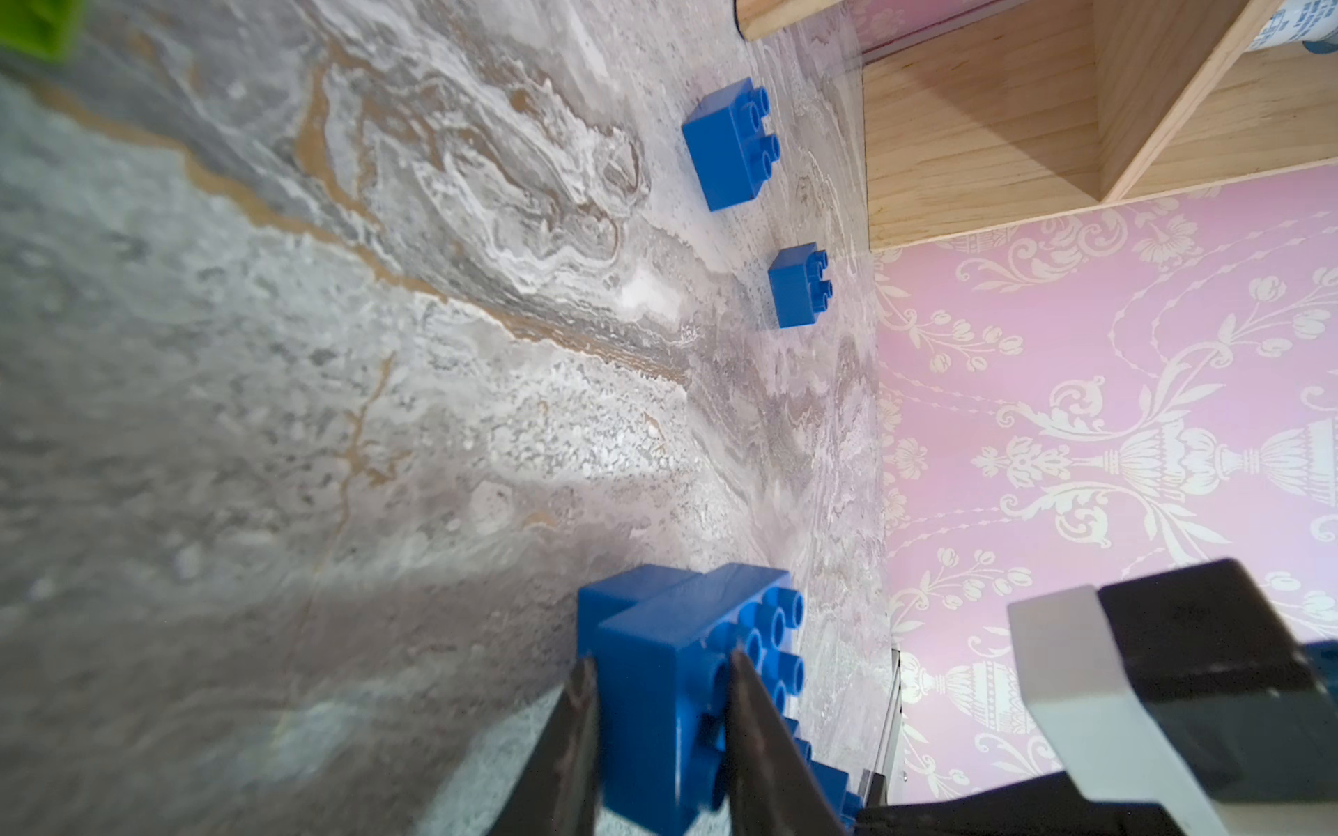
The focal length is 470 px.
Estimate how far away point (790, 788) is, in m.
0.063
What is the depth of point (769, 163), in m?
0.178
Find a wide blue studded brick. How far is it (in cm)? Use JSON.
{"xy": [801, 291], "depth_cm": 24.4}
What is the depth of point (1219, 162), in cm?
39.5
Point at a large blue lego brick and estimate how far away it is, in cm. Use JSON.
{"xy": [736, 152], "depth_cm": 17.0}
